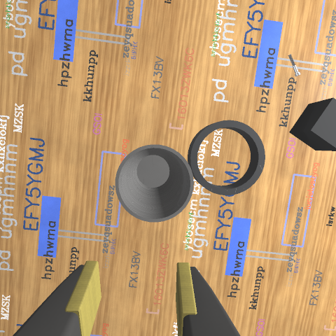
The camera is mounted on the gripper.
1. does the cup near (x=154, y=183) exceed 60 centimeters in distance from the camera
no
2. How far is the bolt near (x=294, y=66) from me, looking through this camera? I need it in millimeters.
It's roughly 319 millimeters from the lens.
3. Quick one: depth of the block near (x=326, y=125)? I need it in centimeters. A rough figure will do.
About 29 centimeters.
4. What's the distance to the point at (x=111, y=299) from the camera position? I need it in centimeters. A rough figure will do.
That's 34 centimeters.
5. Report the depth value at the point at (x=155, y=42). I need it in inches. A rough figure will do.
12 inches, roughly.
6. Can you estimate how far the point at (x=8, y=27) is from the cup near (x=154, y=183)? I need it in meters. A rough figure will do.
I get 0.26 meters.
